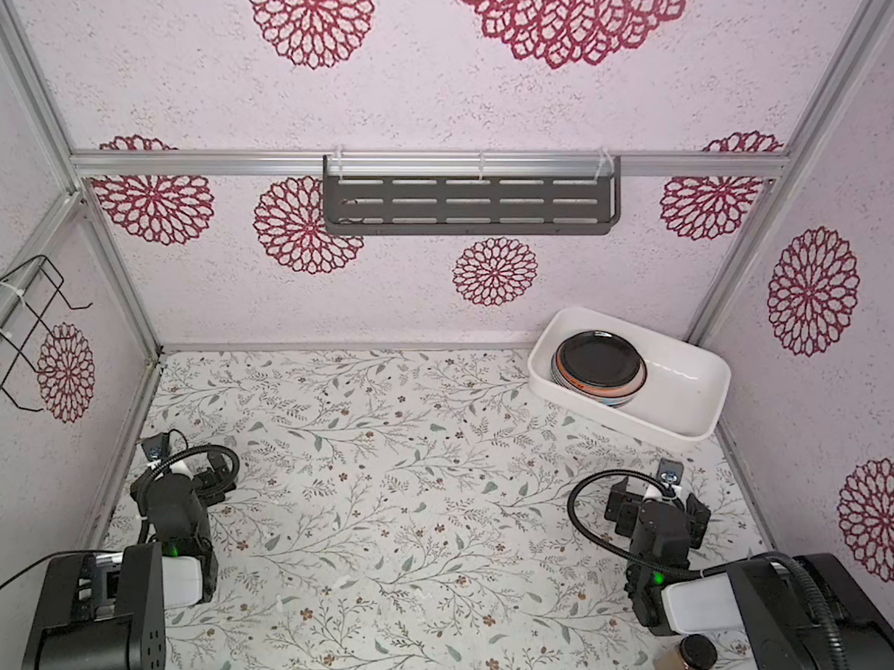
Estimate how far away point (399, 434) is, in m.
1.098
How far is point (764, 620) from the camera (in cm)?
48.5
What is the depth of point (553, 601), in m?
0.890
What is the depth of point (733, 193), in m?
1.025
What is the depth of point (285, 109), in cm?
90.2
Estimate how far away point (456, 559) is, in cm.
93.7
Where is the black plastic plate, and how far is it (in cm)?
(599, 357), 113.9 cm
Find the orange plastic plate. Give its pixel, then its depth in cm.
(640, 376), 111.9 cm
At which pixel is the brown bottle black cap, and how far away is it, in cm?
(699, 654), 73.5 cm
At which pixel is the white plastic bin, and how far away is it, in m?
(686, 392), 1.161 m
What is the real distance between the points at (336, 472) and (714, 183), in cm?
84.8
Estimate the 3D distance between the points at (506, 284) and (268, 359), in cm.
52.7
